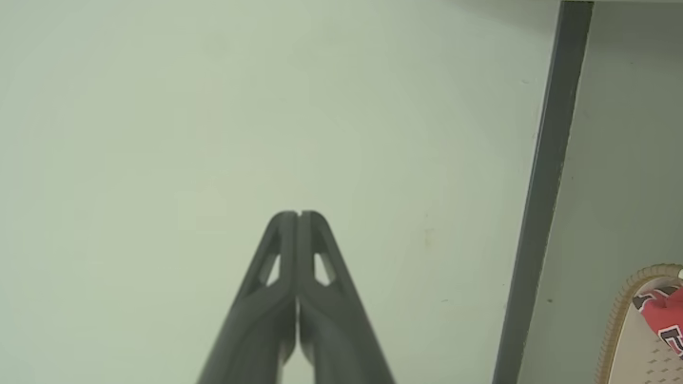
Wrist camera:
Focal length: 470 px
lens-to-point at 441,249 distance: 748 millimeters
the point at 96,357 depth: 680 millimeters
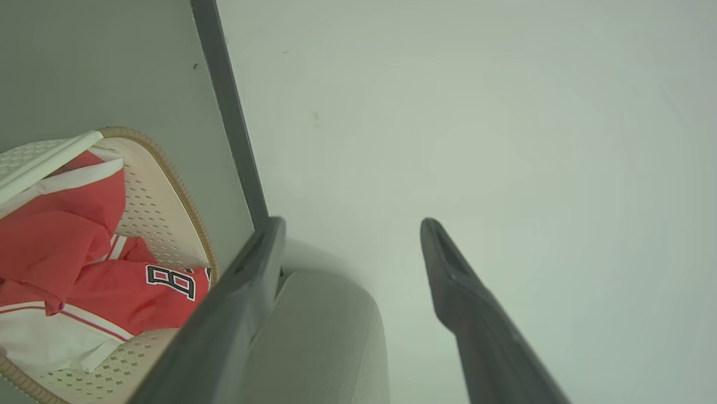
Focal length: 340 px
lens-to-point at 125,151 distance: 346 millimeters
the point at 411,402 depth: 985 millimeters
